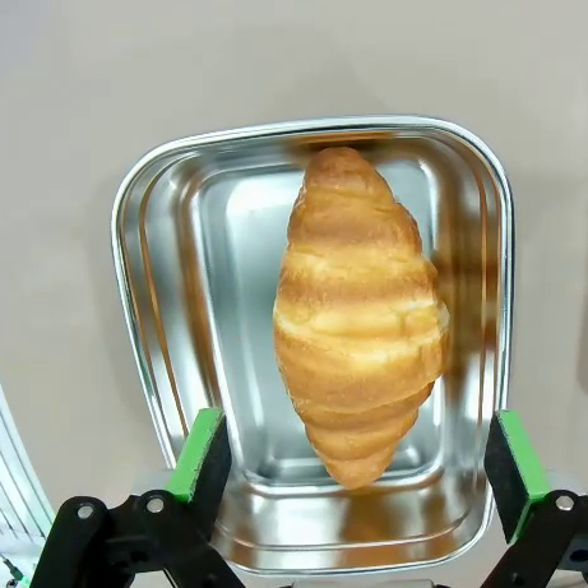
the croissant_width: 6.2cm
spatial distance the croissant at pixel [359, 315] to the steel container at pixel [158, 357]: 7.5cm
camera depth of the steel container: 15.6cm
the croissant camera distance: 15.1cm
